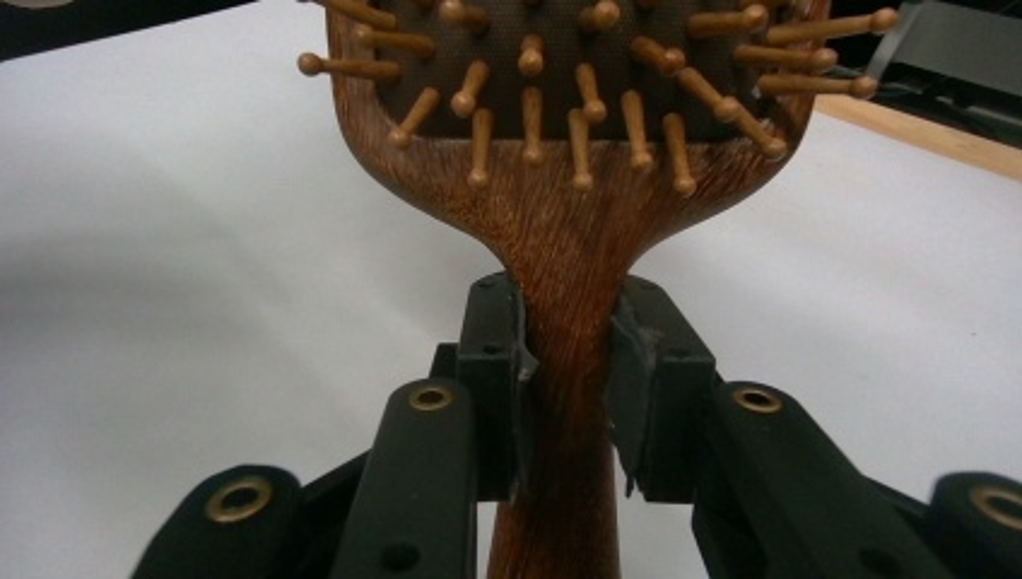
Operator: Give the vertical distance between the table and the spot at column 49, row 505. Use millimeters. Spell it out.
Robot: zero millimetres
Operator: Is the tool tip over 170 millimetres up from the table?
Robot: no
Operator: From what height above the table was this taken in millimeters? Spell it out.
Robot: one hundred eighty millimetres
